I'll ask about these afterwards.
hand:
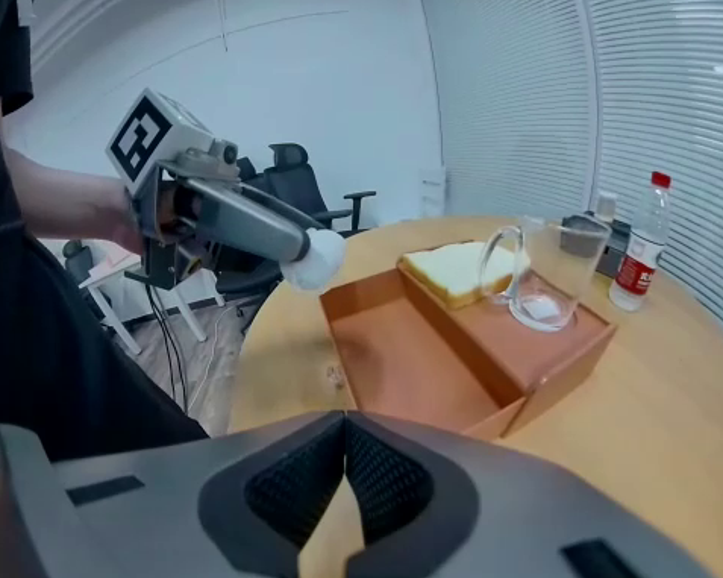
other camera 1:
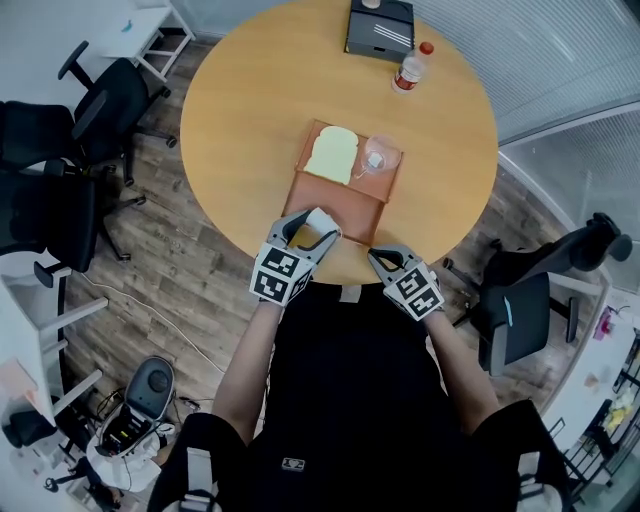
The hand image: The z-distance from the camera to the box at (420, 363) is 25.6 cm.
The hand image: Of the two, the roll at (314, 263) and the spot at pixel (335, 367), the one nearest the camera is the roll at (314, 263).
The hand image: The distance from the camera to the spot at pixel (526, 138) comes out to 79.2 cm.
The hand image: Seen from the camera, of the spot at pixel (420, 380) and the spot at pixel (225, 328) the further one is the spot at pixel (225, 328).
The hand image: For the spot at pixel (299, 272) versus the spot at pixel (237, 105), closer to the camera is the spot at pixel (299, 272).
